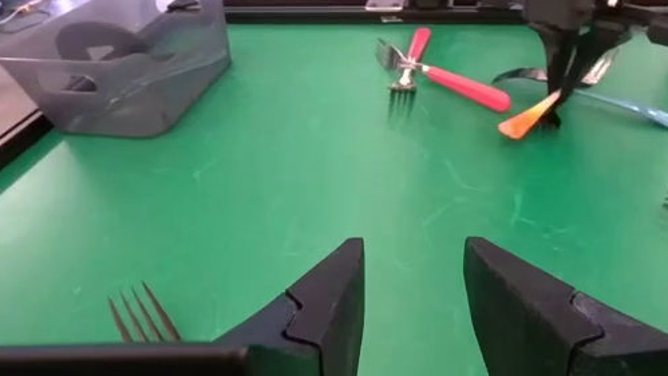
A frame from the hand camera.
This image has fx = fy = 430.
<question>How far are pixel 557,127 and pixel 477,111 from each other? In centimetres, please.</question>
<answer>approx 7.4 cm</answer>
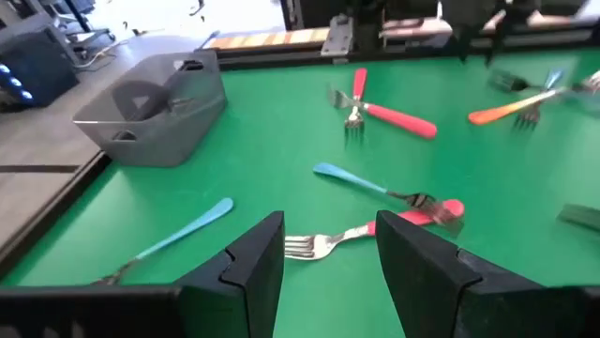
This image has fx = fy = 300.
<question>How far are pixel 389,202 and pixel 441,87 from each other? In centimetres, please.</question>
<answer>approx 23.5 cm</answer>
